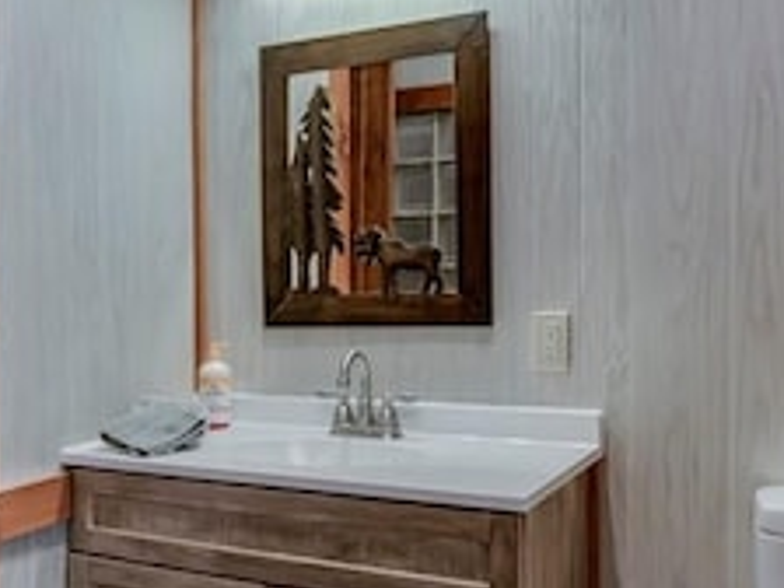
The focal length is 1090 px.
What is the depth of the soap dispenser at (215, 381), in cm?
263.7
